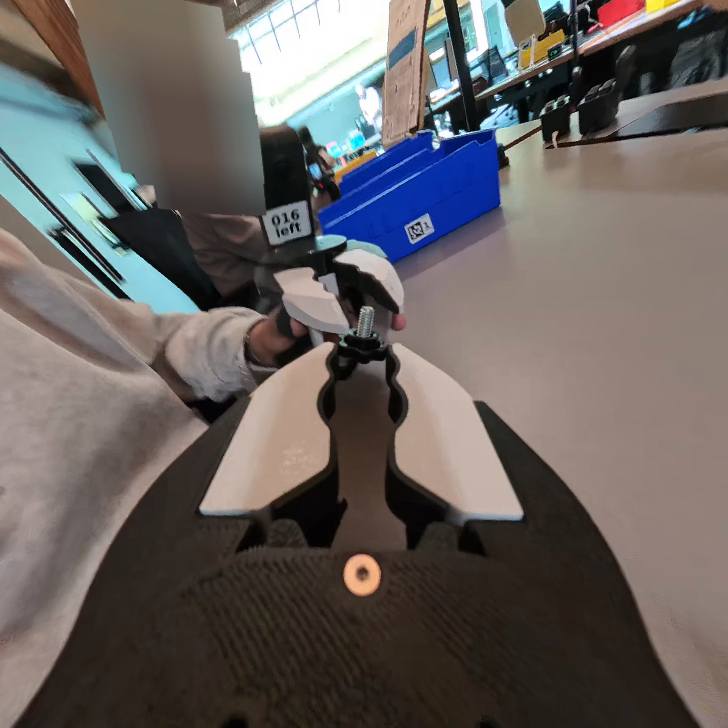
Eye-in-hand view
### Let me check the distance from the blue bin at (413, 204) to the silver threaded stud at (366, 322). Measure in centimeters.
39.6cm.

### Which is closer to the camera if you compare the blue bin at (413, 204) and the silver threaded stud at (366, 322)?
The silver threaded stud.

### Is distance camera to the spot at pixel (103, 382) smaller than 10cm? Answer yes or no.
No.

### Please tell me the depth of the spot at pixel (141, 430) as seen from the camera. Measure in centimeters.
26.3cm.

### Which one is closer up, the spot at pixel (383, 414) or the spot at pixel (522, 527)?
The spot at pixel (522, 527).

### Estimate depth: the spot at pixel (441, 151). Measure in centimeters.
59.8cm.

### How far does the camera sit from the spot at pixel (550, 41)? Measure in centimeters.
211.3cm.

